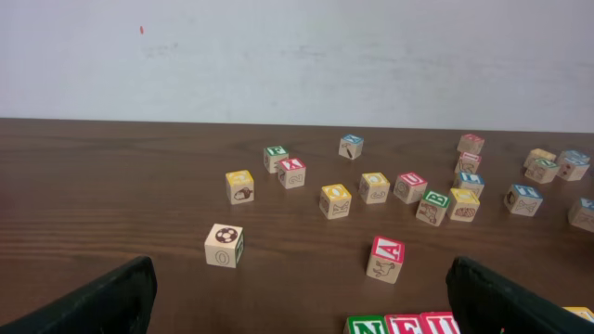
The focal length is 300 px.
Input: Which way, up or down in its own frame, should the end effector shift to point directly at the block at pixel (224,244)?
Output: down
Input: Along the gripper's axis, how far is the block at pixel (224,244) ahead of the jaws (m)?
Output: 0.154 metres
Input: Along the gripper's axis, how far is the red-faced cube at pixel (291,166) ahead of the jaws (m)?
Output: 0.308 metres
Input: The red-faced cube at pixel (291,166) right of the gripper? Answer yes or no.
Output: no
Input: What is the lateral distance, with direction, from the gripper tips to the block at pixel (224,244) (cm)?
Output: left: 7.1 centimetres
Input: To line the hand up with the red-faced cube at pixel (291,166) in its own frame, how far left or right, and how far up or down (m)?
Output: left: 0.010 metres; down: 0.112 metres
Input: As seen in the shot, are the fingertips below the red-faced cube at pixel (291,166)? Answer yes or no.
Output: yes
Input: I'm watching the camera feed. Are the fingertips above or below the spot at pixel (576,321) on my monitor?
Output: above
